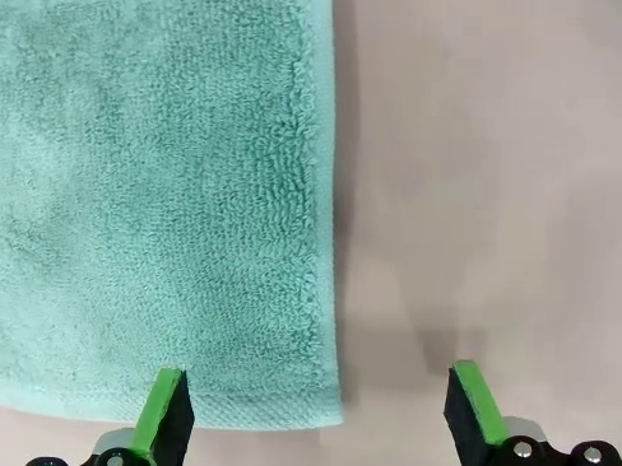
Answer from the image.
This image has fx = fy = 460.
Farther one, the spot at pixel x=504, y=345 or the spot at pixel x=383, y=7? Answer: spot at pixel x=504, y=345
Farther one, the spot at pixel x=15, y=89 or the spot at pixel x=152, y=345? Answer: spot at pixel x=152, y=345
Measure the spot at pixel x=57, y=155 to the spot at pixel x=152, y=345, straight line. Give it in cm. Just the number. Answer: 7.2
